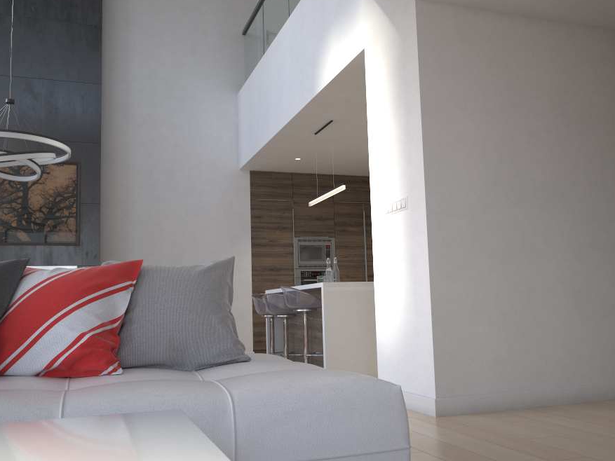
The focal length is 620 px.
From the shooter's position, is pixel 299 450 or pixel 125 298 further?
pixel 125 298

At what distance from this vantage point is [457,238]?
12.2 ft

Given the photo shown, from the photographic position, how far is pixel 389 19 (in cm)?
415

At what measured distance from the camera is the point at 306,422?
5.38 feet

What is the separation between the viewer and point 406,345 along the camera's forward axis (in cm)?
386

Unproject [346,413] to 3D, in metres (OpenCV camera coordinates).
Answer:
(0.10, 0.50, 1.68)

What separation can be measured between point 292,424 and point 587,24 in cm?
379

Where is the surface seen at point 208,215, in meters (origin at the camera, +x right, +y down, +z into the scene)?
(-1.29, -0.20, 8.11)

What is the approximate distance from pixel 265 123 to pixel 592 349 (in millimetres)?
4359

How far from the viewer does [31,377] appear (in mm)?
1988

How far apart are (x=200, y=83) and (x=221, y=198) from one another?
5.13 ft

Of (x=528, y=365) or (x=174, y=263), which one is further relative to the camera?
(x=174, y=263)

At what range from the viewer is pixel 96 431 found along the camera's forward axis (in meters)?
0.98

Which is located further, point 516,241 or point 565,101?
point 565,101

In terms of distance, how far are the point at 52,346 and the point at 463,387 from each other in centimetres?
240

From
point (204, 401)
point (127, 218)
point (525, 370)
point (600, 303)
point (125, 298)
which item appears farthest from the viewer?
point (127, 218)

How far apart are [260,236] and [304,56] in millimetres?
3078

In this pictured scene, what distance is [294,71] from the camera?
6.10 m

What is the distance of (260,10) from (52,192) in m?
3.34

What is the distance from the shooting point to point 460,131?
3813 mm

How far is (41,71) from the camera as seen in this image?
7.34 m

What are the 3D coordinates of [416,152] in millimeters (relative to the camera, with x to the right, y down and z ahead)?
(661, -475, 3782)

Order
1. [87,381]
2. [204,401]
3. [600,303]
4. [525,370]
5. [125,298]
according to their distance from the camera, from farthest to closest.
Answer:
[600,303] > [525,370] > [125,298] > [87,381] > [204,401]
